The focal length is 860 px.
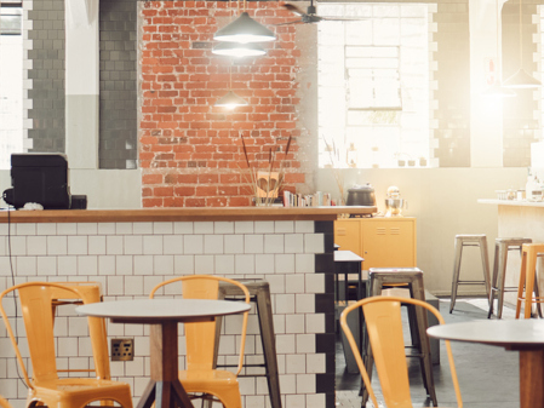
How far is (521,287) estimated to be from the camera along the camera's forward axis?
22.5ft

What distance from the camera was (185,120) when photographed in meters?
9.41

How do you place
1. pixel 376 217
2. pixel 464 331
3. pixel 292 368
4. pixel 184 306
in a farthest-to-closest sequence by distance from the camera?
pixel 376 217
pixel 292 368
pixel 184 306
pixel 464 331

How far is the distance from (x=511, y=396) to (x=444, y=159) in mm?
5518

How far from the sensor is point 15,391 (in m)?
4.44

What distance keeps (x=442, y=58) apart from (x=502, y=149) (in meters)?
1.26

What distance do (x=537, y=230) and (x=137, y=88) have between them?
470 centimetres

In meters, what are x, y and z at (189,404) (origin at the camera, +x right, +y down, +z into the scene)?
(-0.30, 0.74, 3.22)

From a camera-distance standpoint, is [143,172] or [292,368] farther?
[143,172]

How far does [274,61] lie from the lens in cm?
940

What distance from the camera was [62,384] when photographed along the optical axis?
349 cm

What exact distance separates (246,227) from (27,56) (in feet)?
22.0

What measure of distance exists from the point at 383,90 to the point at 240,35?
15.5 feet

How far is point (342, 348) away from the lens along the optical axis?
582 cm

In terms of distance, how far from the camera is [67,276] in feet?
14.7

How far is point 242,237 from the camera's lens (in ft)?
14.4

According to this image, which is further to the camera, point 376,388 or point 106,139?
point 106,139

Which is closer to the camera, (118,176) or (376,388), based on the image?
(376,388)

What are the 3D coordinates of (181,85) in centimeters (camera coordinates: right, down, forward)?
(-97, -128, 943)

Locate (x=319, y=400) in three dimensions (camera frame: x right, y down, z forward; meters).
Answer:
(0.24, 0.99, 4.33)

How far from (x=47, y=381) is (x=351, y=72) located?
708 centimetres

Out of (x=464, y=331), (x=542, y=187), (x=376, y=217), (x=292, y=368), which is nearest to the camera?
(x=464, y=331)

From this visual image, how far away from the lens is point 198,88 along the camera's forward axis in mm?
9397
